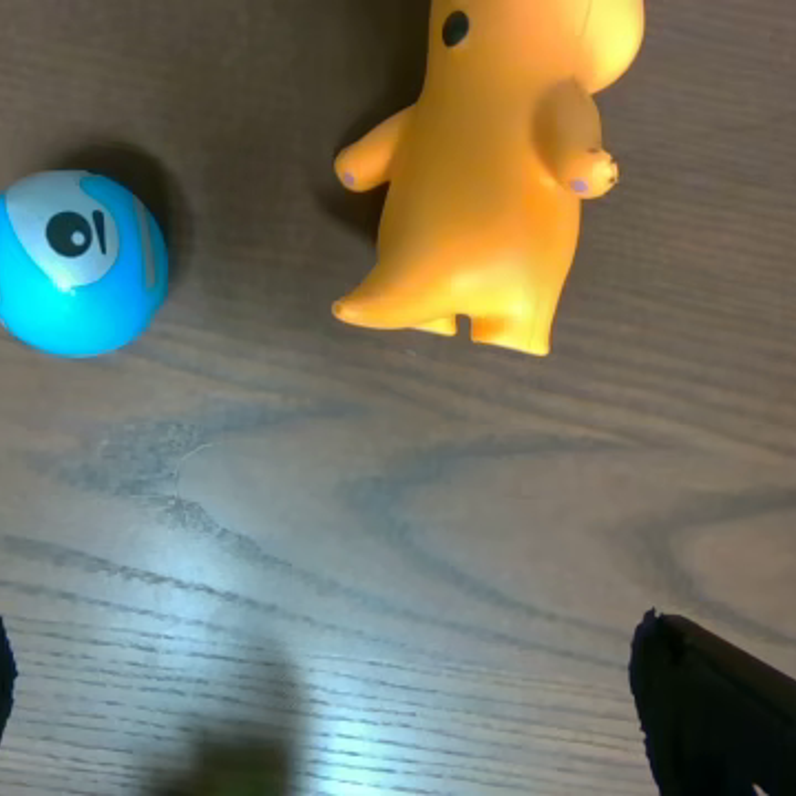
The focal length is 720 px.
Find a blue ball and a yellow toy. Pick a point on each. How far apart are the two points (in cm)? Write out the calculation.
Blue ball: at (71, 246), depth ≈ 20.5 cm
Yellow toy: at (489, 155), depth ≈ 20.6 cm
Offset in the image plane ≈ 12.3 cm
Depth offset = 20.6 - 20.5 = 0.1 cm
Total distance = √(offset in the image plane² + depth offset²) = √(12.3² + 0.1²) = 12.3 cm
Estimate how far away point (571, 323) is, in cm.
27.4
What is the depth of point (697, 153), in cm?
27.0
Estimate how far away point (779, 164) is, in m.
0.27
